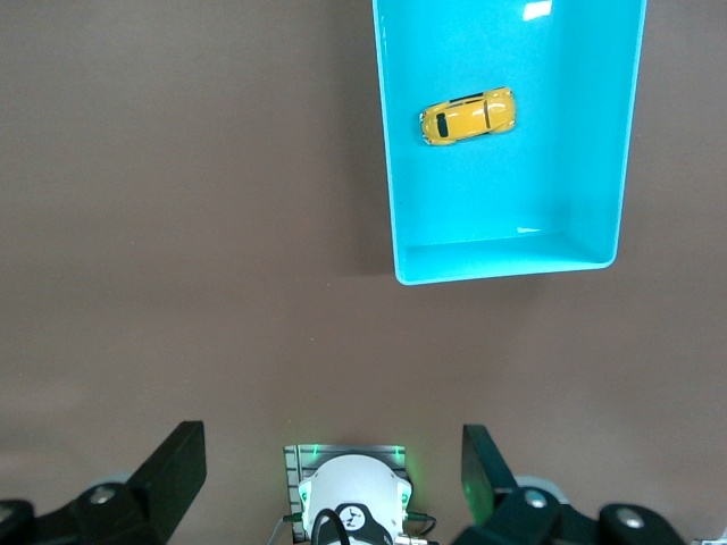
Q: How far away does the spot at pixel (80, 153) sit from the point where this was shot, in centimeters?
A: About 54.3 centimeters
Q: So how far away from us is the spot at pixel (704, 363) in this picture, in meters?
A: About 0.639 meters
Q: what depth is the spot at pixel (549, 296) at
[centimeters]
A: About 60.4 centimeters
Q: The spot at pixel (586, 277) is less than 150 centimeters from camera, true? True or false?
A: True
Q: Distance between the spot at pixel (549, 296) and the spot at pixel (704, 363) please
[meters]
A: About 0.267 meters
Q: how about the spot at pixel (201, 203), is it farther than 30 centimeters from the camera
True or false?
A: True
